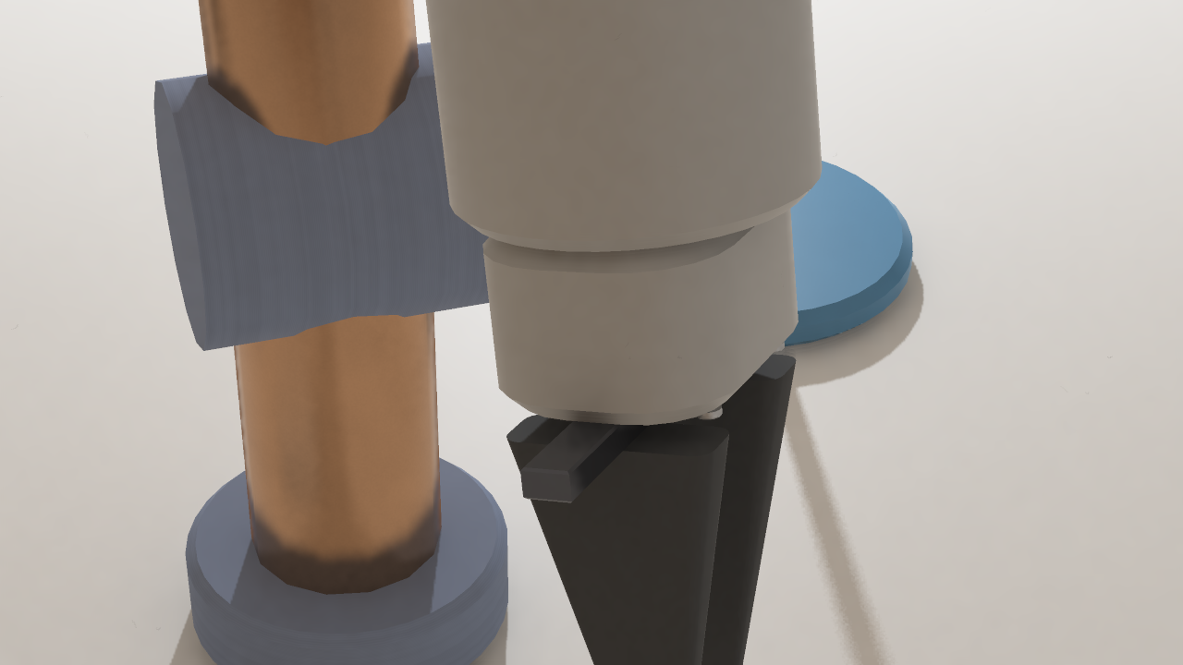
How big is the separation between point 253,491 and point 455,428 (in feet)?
0.520

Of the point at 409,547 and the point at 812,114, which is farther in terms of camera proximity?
the point at 409,547

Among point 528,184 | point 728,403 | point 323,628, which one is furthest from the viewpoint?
point 323,628

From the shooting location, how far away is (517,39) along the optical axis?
409mm

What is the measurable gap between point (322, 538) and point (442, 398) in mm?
179

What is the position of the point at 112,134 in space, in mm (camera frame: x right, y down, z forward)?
(-237, -98, 1200)

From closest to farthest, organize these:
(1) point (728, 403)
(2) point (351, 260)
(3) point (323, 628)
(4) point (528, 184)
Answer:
(4) point (528, 184), (1) point (728, 403), (2) point (351, 260), (3) point (323, 628)

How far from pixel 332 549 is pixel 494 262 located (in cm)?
43.9

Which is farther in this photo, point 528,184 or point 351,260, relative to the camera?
point 351,260

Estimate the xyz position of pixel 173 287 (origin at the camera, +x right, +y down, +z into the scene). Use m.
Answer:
(-0.188, -0.020, 1.090)

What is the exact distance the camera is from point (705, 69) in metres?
0.409

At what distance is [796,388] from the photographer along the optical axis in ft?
3.386

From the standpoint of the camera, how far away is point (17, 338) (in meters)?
1.057

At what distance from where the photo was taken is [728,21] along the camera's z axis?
409 mm

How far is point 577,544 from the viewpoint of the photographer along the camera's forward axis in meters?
0.454

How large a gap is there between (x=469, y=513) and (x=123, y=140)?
14.92 inches

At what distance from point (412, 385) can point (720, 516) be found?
0.366 meters

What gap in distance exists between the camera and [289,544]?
0.861 meters

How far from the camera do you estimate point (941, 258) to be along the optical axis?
1.116 metres

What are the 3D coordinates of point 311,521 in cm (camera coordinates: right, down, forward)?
(-9.8, 6.6, 85.1)

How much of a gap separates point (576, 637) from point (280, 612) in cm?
11.4

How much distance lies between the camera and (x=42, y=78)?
4.086 feet
